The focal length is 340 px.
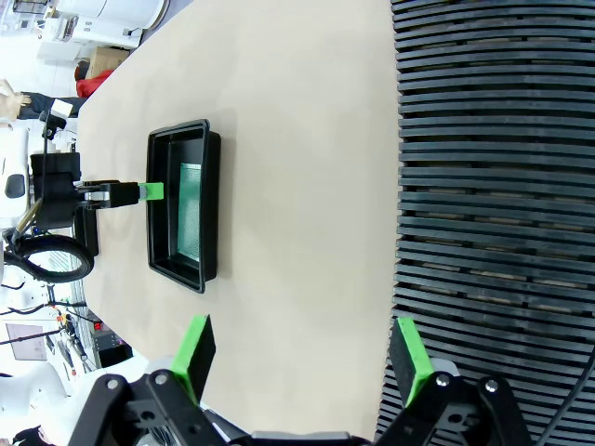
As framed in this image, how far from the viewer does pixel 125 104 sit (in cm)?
53.9

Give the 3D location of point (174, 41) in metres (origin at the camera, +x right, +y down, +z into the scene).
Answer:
(-0.183, -0.284, 0.414)

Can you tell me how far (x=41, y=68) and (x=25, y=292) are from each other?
2435 millimetres

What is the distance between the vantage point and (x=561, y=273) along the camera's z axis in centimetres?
14.2

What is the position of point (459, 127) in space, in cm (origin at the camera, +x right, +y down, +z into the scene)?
(9.7, -6.2, 17.6)

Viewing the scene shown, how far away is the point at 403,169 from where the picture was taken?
203mm

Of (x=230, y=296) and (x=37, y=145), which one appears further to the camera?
(x=37, y=145)

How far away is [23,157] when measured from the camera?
249 mm

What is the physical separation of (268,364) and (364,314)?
0.139m

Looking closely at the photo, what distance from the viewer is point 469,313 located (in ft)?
0.590

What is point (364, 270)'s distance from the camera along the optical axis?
25.3 cm

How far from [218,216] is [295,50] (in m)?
0.194

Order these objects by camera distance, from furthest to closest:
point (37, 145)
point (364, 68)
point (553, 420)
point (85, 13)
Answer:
1. point (37, 145)
2. point (85, 13)
3. point (364, 68)
4. point (553, 420)

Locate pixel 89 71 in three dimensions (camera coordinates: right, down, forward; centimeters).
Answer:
(-184.8, -143.5, 230.1)

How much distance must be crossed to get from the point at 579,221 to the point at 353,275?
17.1cm

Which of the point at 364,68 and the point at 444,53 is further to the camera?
the point at 364,68

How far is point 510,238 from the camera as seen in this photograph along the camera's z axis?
0.532ft

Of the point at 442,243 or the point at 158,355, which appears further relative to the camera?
the point at 158,355

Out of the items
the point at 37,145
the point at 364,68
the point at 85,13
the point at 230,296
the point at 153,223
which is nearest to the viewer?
the point at 364,68

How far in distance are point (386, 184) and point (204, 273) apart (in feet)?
0.702

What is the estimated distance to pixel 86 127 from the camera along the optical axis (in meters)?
0.726

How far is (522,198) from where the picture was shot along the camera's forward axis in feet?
0.514

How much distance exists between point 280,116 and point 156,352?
459 mm
